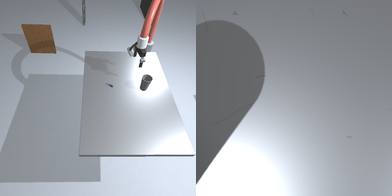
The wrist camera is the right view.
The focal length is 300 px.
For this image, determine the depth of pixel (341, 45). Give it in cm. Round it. 20 cm
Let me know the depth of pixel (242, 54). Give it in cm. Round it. 20 cm
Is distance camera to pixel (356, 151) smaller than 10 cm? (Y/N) N
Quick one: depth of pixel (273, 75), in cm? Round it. 21 cm
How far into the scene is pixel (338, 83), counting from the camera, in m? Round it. 0.20 m
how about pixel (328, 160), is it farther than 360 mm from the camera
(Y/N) N
